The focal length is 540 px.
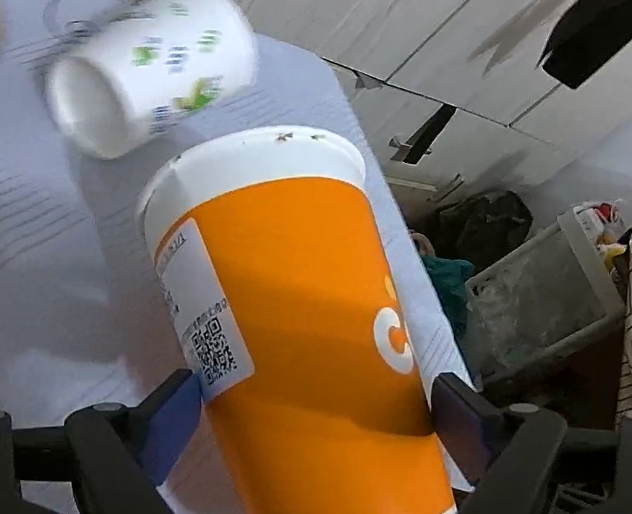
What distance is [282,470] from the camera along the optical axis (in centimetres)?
13.1

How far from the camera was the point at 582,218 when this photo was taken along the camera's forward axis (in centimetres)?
94.0

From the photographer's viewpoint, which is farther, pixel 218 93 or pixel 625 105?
pixel 625 105

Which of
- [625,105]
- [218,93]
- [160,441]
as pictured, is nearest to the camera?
[160,441]

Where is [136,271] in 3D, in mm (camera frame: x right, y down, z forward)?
(-77, 6, 222)

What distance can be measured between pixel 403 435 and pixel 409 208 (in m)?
1.10

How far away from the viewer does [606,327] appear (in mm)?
839

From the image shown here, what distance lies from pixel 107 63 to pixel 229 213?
10.5cm

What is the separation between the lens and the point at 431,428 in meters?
0.14

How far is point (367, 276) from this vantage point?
14.6cm

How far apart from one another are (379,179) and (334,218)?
0.781ft

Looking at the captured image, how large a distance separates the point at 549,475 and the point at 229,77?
0.23 meters

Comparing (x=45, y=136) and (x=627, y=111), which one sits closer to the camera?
(x=45, y=136)

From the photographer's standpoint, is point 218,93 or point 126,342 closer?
point 126,342

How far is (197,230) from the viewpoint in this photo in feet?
0.47

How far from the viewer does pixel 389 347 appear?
14.1 cm

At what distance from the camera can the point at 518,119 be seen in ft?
3.31

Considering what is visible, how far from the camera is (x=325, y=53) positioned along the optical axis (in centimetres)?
68.9

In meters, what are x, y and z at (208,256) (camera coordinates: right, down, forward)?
(-0.028, 0.000, 0.141)

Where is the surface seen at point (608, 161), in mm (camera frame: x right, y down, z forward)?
(741, -240, 1210)

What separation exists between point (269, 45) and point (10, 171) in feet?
0.77

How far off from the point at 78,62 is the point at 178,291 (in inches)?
4.80

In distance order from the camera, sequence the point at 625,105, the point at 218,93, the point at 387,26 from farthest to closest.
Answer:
the point at 625,105, the point at 387,26, the point at 218,93
